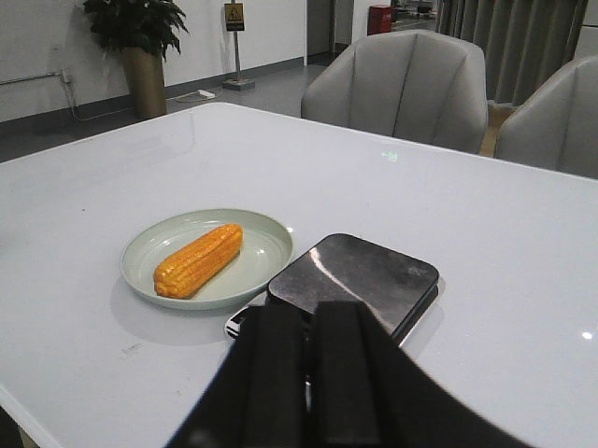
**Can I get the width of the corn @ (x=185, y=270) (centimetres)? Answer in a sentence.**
It's about 4.4 cm across.

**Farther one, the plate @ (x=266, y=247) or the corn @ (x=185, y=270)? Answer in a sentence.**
That's the plate.

